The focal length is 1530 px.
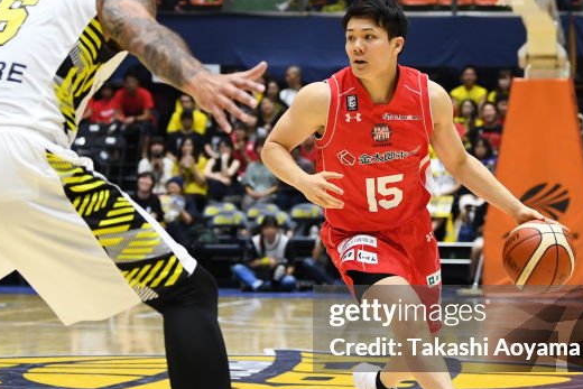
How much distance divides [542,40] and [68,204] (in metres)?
9.48

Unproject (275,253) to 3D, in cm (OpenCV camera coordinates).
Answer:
(-19, 70, 1811)

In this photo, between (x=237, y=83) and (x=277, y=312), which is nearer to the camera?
(x=237, y=83)

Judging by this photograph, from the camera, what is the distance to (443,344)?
11.8 metres

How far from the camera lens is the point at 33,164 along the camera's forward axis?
4.68m

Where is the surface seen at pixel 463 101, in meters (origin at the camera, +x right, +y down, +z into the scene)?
(2.11, -1.14, 18.91)

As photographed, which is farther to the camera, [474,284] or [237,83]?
[474,284]

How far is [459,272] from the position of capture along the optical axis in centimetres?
1788

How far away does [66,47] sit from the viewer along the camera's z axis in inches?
191

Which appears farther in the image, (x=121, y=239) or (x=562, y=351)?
(x=562, y=351)

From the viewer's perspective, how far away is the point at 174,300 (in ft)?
15.8

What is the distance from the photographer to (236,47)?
64.8ft

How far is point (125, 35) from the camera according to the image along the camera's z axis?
473 cm

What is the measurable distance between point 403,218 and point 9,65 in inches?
92.9

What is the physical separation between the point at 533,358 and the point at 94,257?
6684 mm

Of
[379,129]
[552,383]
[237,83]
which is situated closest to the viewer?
[237,83]

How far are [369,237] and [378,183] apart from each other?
0.78 feet

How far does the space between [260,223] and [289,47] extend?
2.70m

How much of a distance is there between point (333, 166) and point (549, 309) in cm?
589

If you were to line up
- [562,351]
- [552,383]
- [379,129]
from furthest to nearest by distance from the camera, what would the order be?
1. [562,351]
2. [552,383]
3. [379,129]

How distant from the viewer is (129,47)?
471cm

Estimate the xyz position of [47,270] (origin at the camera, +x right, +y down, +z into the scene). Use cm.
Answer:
(-76, 24, 476)

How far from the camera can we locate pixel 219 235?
18.3 meters
